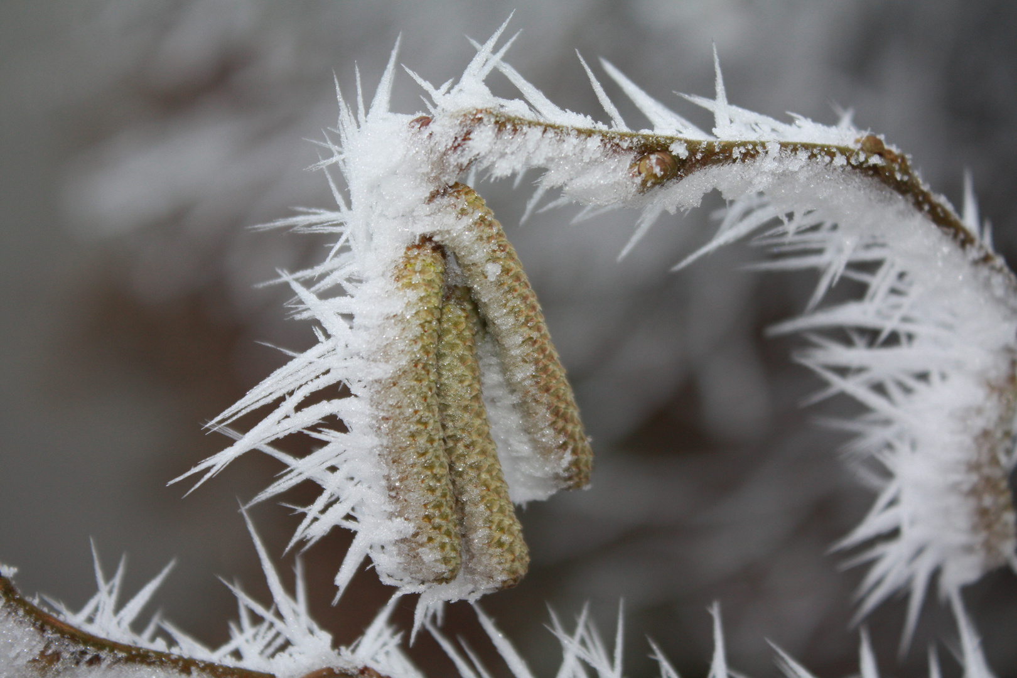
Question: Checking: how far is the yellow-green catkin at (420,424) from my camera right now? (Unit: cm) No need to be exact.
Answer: 8cm

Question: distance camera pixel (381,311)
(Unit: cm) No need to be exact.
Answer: 8cm

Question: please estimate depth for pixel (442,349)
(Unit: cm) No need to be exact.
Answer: 8cm

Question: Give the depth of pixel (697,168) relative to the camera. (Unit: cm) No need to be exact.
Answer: 9cm

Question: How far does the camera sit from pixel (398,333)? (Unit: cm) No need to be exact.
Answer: 8cm

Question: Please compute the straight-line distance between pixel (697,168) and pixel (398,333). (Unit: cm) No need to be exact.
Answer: 3cm

